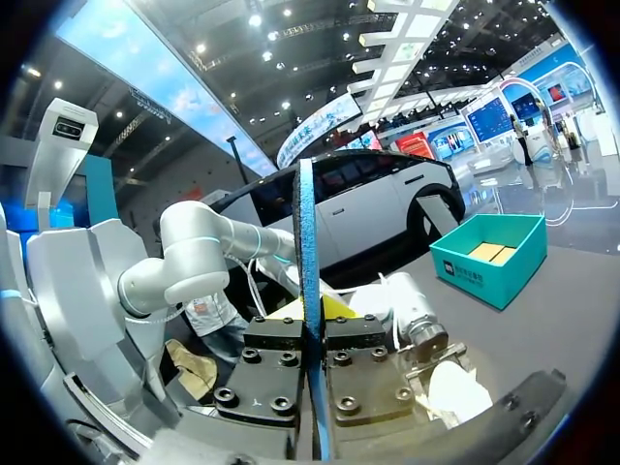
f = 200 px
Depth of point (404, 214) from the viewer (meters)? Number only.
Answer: 2.63
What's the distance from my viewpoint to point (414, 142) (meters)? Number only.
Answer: 6.09
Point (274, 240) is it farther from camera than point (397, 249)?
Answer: nope
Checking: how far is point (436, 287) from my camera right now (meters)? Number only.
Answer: 0.63
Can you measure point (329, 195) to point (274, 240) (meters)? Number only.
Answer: 2.17
